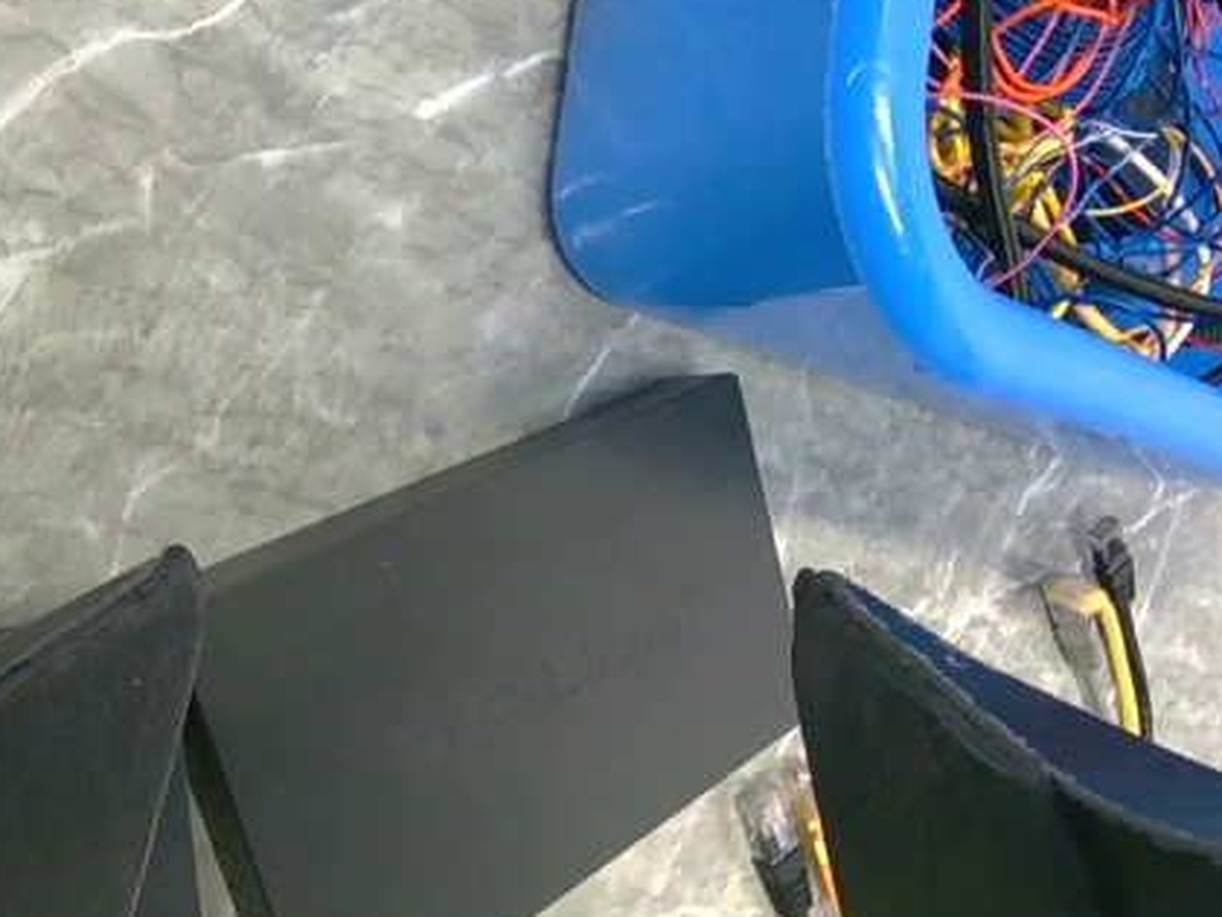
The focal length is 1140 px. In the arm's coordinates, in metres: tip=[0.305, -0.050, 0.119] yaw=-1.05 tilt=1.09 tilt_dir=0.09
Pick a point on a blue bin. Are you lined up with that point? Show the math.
Blue bin: at (746, 196)
Where the gripper would land if lowered vertically: (231, 565)
Offset right in the image ≈ 0.078 m
Offset up in the image ≈ 0.072 m
Image right, in the arm's axes = (cos(yaw), sin(yaw)) = (cos(-1.05), sin(-1.05)) = (0.498, -0.867)
Image up, in the arm's axes = (-sin(yaw), cos(yaw)) = (0.867, 0.498)
Move = offset right × image right + offset up × image up = 0.078 × (0.498, -0.867) + 0.072 × (0.867, 0.498) = (0.101, -0.032) m
Target = tip + move = (0.305, -0.050) + (0.101, -0.032) = (0.406, -0.082) m
Distance to move = √(0.101² + (-0.032)²) = 0.106 m
Lined up (within 0.02 m)? 0.106 ≥ 0.02, so no
